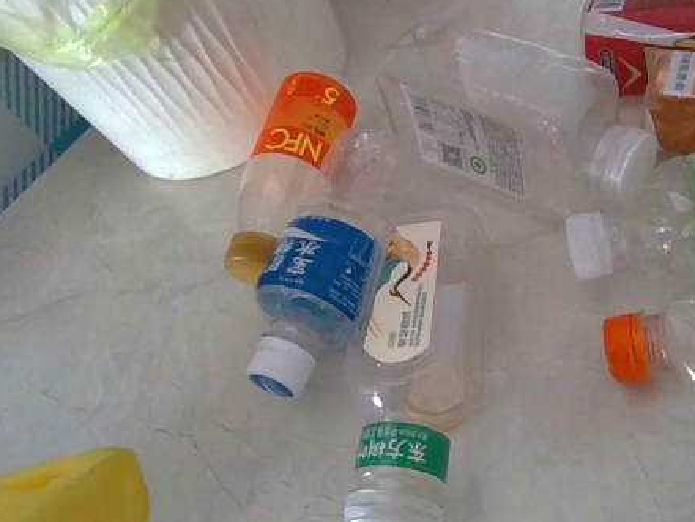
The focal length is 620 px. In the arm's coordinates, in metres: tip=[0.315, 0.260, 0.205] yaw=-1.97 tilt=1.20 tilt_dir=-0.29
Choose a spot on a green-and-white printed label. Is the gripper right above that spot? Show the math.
Green-and-white printed label: at (391, 445)
Going straight down, the gripper lands: below the image
Gap right in the image ≈ -0.066 m
Gap up in the image ≈ 0.072 m
Image right, in the arm's axes = (cos(yaw), sin(yaw)) = (cos(-1.97), sin(-1.97)) = (-0.389, -0.921)
Image up, in the arm's axes = (-sin(yaw), cos(yaw)) = (0.921, -0.389)
Move = gap right × image right + gap up × image up = -0.066 × (-0.389, -0.921) + 0.072 × (0.921, -0.389) = (0.092, 0.033) m
New position = tip + move = (0.315, 0.260) + (0.092, 0.033) = (0.407, 0.293) m
Distance to move = √(0.092² + 0.033²) = 0.098 m
Lined up (within 0.02 m)? 0.098 ≥ 0.02, so no
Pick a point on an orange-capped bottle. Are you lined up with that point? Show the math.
Orange-capped bottle: at (314, 108)
Going straight down, the gripper lands: below the image
Gap right in the image ≈ -0.129 m
Gap up in the image ≈ 0.310 m
Image right, in the arm's axes = (cos(yaw), sin(yaw)) = (cos(-1.97), sin(-1.97)) = (-0.389, -0.921)
Image up, in the arm's axes = (-sin(yaw), cos(yaw)) = (0.921, -0.389)
Move = gap right × image right + gap up × image up = -0.129 × (-0.389, -0.921) + 0.310 × (0.921, -0.389) = (0.336, -0.002) m
New position = tip + move = (0.315, 0.260) + (0.336, -0.002) = (0.651, 0.258) m
Distance to move = √(0.336² + (-0.002)²) = 0.336 m
Lined up (within 0.02 m)? 0.336 ≥ 0.02, so no
